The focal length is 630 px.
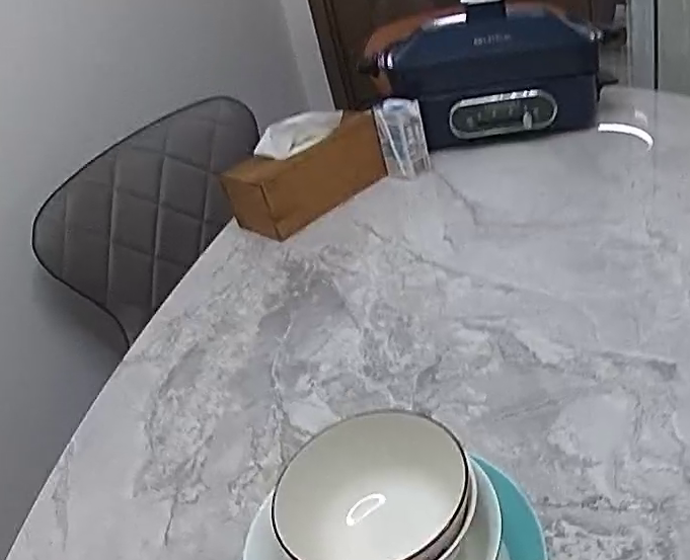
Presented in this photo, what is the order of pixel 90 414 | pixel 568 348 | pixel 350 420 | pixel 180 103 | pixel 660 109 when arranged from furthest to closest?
pixel 180 103
pixel 660 109
pixel 90 414
pixel 568 348
pixel 350 420

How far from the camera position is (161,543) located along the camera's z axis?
49.2 centimetres

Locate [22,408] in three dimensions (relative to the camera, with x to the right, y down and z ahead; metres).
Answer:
(-0.631, 0.187, 1.074)

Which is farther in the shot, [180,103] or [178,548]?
[180,103]

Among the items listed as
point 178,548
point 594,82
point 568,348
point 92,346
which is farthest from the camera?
point 92,346

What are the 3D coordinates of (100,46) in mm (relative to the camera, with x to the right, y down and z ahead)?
(-572, -557, 1274)

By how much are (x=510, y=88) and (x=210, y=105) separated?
594mm

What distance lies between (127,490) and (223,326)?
0.229 metres

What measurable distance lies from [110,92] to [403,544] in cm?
130.9

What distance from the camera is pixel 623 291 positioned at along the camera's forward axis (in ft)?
1.879

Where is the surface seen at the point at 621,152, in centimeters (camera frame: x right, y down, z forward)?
(37.8, -20.3, 83.1)

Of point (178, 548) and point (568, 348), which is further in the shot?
point (568, 348)

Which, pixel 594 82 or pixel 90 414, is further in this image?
pixel 594 82

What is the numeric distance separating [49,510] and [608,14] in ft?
6.675

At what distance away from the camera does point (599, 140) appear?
0.880 m

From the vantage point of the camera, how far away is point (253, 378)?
62.7 centimetres

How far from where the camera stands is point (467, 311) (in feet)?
1.999

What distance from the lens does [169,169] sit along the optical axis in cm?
116.7

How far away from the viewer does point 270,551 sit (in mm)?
350

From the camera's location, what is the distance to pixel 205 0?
1617 mm

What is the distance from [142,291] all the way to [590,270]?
828mm

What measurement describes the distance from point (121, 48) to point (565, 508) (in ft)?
4.532

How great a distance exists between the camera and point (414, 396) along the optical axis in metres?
0.533
